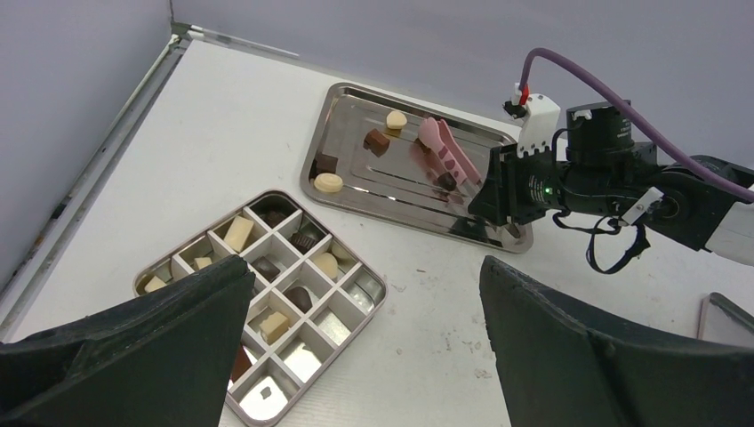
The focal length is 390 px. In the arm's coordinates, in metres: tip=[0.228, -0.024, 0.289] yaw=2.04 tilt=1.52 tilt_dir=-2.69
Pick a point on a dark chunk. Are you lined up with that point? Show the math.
Dark chunk: at (302, 242)
Where the gripper would land if it went straight down: (295, 390)
Error right in the picture ≈ -0.010 m
Error up in the picture ≈ 0.161 m
Picture right, in the arm's axes = (cos(yaw), sin(yaw)) = (cos(2.04), sin(2.04)) = (-0.452, 0.892)
Picture up, in the arm's axes = (-sin(yaw), cos(yaw)) = (-0.892, -0.452)
Move = error right × picture right + error up × picture up = -0.010 × (-0.452, 0.892) + 0.161 × (-0.892, -0.452) = (-0.139, -0.082) m
Goal = tip + move = (0.228, -0.024) + (-0.139, -0.082) = (0.089, -0.106) m
Distance to move = √((-0.139)² + (-0.082)²) = 0.161 m
Lined up (within 0.02 m)? 0.161 ≥ 0.02, so no
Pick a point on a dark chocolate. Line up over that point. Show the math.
Dark chocolate: at (297, 294)
Where the gripper would land if it went straight down: (295, 390)
Error right in the picture ≈ -0.009 m
Error up in the picture ≈ 0.098 m
Picture right, in the arm's axes = (cos(yaw), sin(yaw)) = (cos(2.04), sin(2.04)) = (-0.452, 0.892)
Picture up, in the arm's axes = (-sin(yaw), cos(yaw)) = (-0.892, -0.452)
Move = error right × picture right + error up × picture up = -0.009 × (-0.452, 0.892) + 0.098 × (-0.892, -0.452) = (-0.083, -0.052) m
Goal = tip + move = (0.228, -0.024) + (-0.083, -0.052) = (0.145, -0.076) m
Distance to move = √((-0.083)² + (-0.052)²) = 0.098 m
Lined up before moving (within 0.02 m)? 0.098 ≥ 0.02, so no
